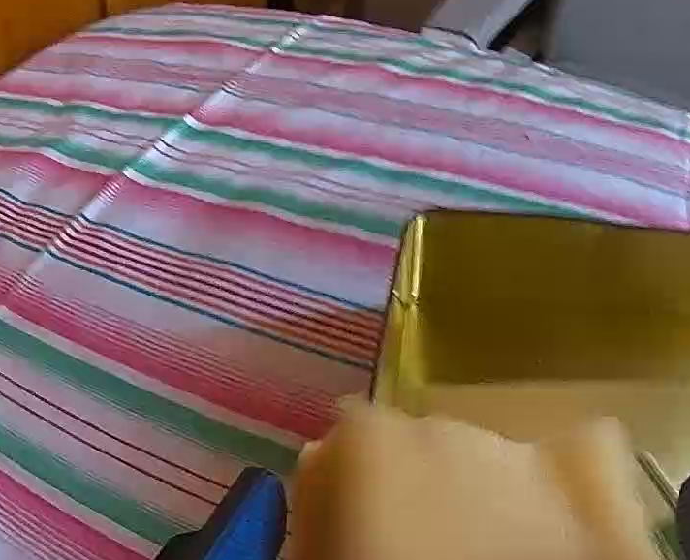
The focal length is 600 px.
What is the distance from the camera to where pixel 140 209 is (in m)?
0.323

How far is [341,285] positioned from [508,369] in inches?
3.42

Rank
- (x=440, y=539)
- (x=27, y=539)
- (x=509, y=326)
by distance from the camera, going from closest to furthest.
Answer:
1. (x=440, y=539)
2. (x=27, y=539)
3. (x=509, y=326)

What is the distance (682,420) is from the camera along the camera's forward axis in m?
0.215

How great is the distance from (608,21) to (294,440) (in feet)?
2.841

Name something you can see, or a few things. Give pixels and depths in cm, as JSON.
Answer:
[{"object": "tan sponge-like block", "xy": [465, 553], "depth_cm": 13.3}, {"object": "striped tablecloth", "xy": [39, 253], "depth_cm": 30.2}]

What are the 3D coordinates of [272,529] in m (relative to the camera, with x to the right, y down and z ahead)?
(-0.016, 0.048, 0.109)

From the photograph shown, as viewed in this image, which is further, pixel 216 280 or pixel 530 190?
pixel 530 190

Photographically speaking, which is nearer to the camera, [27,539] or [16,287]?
[27,539]

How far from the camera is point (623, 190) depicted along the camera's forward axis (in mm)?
325

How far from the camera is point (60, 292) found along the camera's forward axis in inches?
11.04

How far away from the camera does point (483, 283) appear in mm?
255

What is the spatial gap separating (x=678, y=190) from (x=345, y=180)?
0.205 metres

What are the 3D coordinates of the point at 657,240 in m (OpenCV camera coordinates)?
(0.131, -0.018, 0.227)

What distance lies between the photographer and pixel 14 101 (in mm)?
436

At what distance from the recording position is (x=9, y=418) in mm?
230

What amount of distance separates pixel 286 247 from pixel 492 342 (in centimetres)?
11.3

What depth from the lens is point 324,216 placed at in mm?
314
